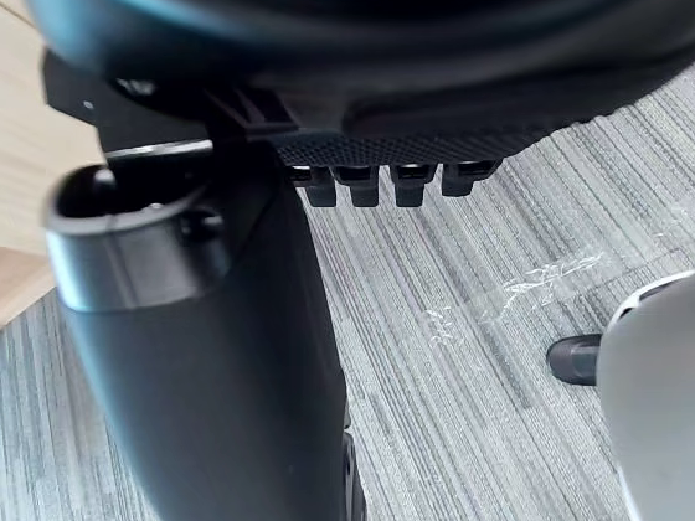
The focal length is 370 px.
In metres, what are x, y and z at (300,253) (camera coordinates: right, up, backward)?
(-0.008, 0.001, -0.068)

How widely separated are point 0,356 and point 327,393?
1.430m

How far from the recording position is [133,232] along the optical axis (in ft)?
0.157

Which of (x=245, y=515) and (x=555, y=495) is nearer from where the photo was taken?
(x=245, y=515)

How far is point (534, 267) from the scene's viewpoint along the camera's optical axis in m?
0.570

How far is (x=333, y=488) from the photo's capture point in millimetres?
74

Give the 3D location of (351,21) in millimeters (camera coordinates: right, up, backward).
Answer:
(1, 27, -42)

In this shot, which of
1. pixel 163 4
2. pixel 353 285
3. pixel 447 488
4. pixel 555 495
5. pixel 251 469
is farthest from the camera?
pixel 353 285

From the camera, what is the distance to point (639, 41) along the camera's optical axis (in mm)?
45

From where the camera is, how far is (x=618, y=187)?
535mm

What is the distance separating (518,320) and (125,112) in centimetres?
60.5

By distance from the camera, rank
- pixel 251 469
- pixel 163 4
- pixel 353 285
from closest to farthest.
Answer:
pixel 163 4 → pixel 251 469 → pixel 353 285

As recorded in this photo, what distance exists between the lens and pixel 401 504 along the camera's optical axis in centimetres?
59.7

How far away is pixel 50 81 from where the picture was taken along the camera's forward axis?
4.9 centimetres

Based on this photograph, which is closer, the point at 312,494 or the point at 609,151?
the point at 312,494

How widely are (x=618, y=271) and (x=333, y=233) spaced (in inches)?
18.98

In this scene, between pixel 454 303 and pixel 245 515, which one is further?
pixel 454 303

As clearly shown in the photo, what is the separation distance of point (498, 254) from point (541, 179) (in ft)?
0.462

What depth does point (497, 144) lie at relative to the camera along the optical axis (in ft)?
0.225

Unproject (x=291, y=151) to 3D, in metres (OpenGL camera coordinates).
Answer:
(-0.011, 0.020, -0.071)

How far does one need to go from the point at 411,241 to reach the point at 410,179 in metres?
0.575

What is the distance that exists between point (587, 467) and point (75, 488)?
3.487ft

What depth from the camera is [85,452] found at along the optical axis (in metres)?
0.914
